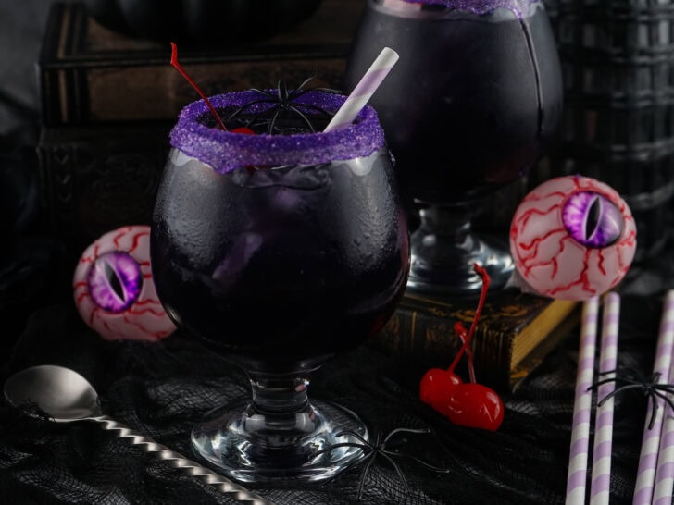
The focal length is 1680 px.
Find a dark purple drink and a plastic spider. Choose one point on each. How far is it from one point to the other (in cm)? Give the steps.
Dark purple drink: pixel (279, 240), depth ≈ 56.5 cm
Plastic spider: pixel (381, 452), depth ≈ 60.9 cm
Offset across the image ≈ 8.5 cm
Depth offset = 60.9 - 56.5 = 4.4 cm
Total distance = √(offset across the image² + depth offset²) = √(8.5² + 4.4²) = 9.6 cm
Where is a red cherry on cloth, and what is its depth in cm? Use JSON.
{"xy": [473, 407], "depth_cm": 63.8}
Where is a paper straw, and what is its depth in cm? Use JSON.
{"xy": [364, 90], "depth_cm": 57.9}
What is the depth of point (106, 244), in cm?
69.7
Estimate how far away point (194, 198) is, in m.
0.573
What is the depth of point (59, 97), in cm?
77.0
